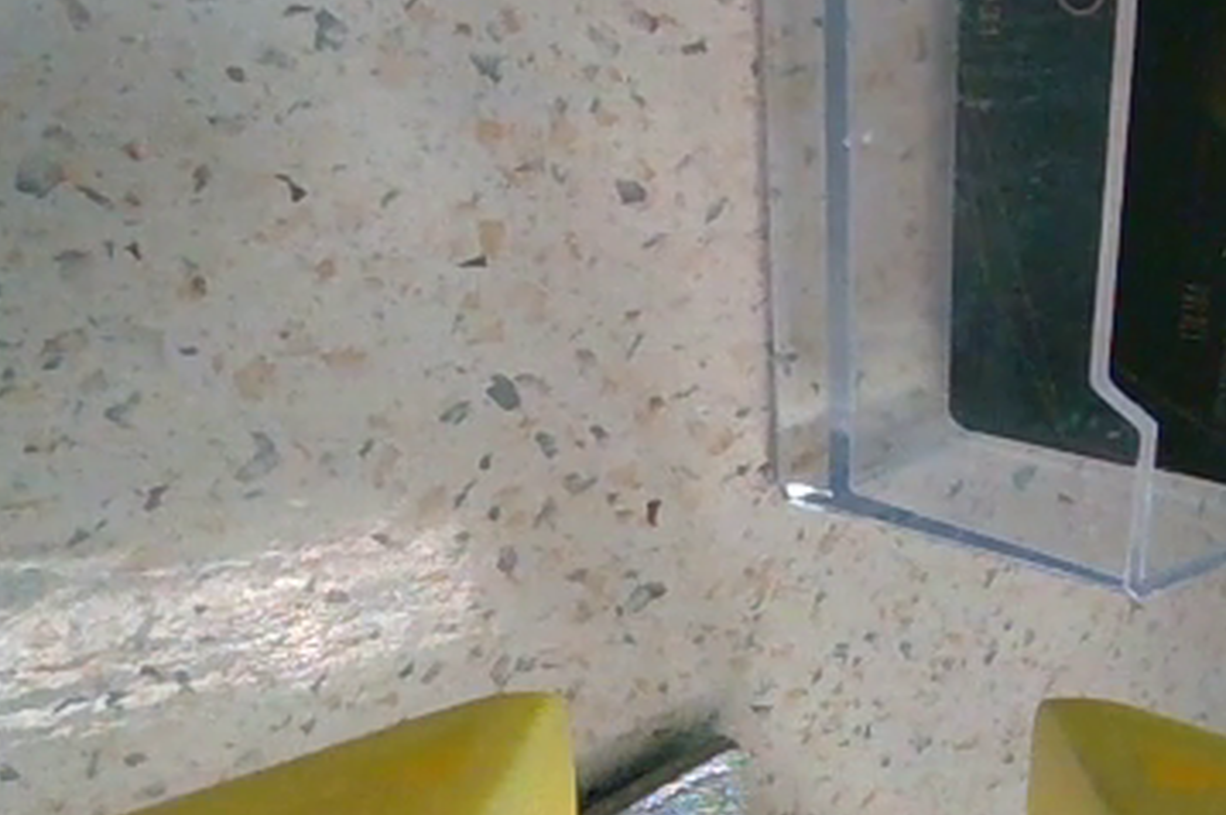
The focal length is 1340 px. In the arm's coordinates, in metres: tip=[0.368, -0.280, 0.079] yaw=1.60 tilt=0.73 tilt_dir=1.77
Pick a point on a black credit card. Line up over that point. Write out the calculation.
Black credit card: at (1210, 121)
Spot straight below the gripper: (382, 431)
Error right in the picture ≈ 0.082 m
Error up in the picture ≈ 0.029 m
Picture right, in the arm's axes = (cos(yaw), sin(yaw)) = (cos(1.60), sin(1.60)) = (-0.029, 1.000)
Picture up, in the arm's axes = (-sin(yaw), cos(yaw)) = (-1.000, -0.029)
Move = error right * picture right + error up * picture up = 0.082 * (-0.029, 1.000) + 0.029 * (-1.000, -0.029) = (-0.031, 0.081) m
Target = tip + move = (0.368, -0.280) + (-0.031, 0.081) = (0.337, -0.199) m
Length of the move = sqrt((-0.031)^2 + 0.081^2) = 0.087 m
Already lined up (within 0.02 m)? 0.087 >= 0.02, so no
